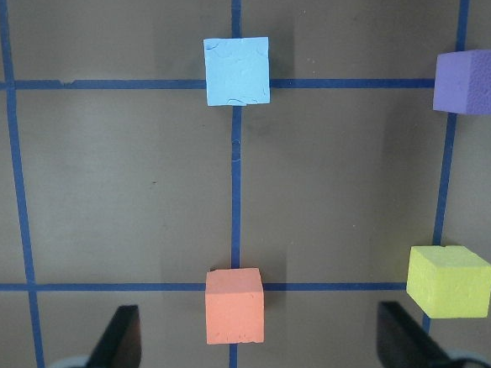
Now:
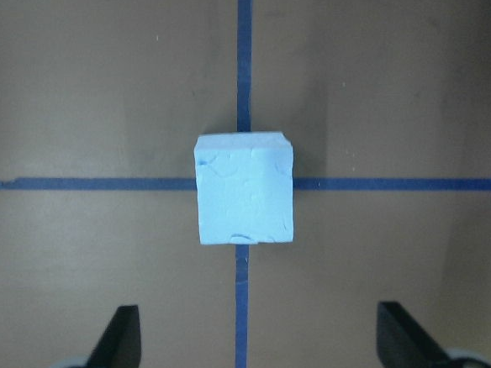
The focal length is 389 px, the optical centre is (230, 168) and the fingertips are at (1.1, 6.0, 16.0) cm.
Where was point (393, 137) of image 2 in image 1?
[340, 49]
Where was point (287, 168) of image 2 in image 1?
[265, 51]
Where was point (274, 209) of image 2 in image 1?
[256, 81]
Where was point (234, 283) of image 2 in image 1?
[230, 161]
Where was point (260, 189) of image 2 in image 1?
[247, 66]
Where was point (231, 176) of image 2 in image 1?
[228, 57]
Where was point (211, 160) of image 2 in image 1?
[215, 46]
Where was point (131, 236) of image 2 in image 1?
[156, 124]
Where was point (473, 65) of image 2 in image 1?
out of view
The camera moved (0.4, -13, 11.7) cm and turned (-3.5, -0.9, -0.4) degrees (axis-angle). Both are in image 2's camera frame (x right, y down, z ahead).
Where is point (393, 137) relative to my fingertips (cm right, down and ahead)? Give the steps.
Same point in image 1: (340, 49)
Lens distortion: small
Without the rotation = (340, 49) rotated by (3.5, 0.9, 0.4) degrees = (350, 23)
Disparity in y = 23 - 137 = -114 px
Pixels from centre = 23 - 168 = -145 px
Depth = (focal length · move down - pixels from centre · move ahead) / disparity = (389 · (-13) - (-145) · 11.7) / (-114) = (-5057 - (-1696.5)) / (-114) = -3360.5 / (-114) = 29.5 cm
Right of the camera = (x - centre x) · depth / focal length = (393 - 230) · 29.5 / 389 = 12.4 cm
Down from the camera = (y - centre y) · depth / focal length = (137 - 168) · 29.5 / 389 = -2.4 cm
From the fingertips = (right, down, depth) - fingertips = (12.4, -2.4, 29.5) - (1.1, 6.0, 16.0) = (11.3, -8.4, 13.5) cm
Between the fingers? no
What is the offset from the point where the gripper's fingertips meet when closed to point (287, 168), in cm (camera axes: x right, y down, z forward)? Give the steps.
Same point in image 1: (265, 51)
Lens distortion: small
Without the rotation = (265, 51) rotated by (3.5, 0.9, 0.4) degrees = (273, 25)
Disparity in y = 25 - 168 = -143 px
Pixels from centre = 25 - 168 = -143 px
Depth = (focal length · move down - pixels from centre · move ahead) / disparity = (389 · (-13) - (-143) · 11.7) / (-143) = (-5057 - (-1673.1)) / (-143) = -3383.9 / (-143) = 23.7 cm
Right of the camera = (x - centre x) · depth / focal length = (287 - 230) · 23.7 / 389 = 3.5 cm
Down from the camera = (y - centre y) · depth / focal length = (168 - 168) · 23.7 / 389 = 0.0 cm
From the fingertips = (right, down, depth) - fingertips = (3.5, 0.0, 23.7) - (1.1, 6.0, 16.0) = (2.4, -6.0, 7.7) cm
Between the fingers? no
